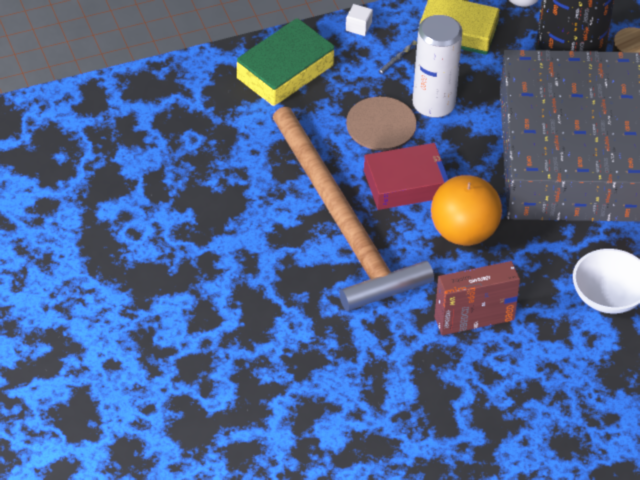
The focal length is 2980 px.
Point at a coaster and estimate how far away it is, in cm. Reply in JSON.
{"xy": [381, 123], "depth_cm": 365.7}
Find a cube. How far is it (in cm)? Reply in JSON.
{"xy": [359, 20], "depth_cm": 374.0}
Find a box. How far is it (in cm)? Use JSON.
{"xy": [404, 175], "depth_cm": 356.9}
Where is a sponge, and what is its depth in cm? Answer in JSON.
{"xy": [470, 21], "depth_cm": 373.9}
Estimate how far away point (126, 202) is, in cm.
356.7
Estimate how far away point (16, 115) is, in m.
3.65
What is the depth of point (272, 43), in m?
3.70
